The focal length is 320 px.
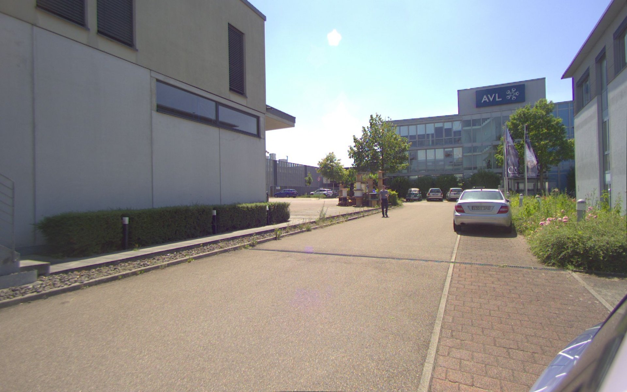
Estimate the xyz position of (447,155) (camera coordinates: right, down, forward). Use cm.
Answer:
(2193, -556, 5131)

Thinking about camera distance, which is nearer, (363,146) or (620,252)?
(620,252)

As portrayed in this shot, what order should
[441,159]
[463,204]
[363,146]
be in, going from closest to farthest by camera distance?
[463,204] → [363,146] → [441,159]

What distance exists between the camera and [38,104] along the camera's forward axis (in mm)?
7081

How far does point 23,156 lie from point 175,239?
12.0 feet

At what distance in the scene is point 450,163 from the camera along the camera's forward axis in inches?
1791

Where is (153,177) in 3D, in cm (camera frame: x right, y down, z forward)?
(-461, -43, 960)

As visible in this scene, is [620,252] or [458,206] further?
[458,206]

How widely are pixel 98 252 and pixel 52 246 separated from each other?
37.2 inches

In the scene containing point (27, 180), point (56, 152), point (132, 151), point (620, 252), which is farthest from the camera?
point (132, 151)

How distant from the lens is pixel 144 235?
314 inches

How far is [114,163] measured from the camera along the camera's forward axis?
8593 mm

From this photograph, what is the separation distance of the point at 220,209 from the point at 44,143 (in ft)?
15.3

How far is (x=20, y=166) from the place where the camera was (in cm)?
680

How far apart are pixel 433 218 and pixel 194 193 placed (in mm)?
11405

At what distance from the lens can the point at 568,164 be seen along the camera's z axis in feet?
131

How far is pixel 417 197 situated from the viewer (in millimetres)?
37202

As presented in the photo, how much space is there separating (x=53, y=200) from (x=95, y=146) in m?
1.57

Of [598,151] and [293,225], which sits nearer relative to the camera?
[293,225]

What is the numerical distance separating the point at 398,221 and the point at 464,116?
36635mm

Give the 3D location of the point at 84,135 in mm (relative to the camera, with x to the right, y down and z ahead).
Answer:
(-5505, -1330, 7932)

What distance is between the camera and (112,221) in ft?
23.8

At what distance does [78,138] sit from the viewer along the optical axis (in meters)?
7.80
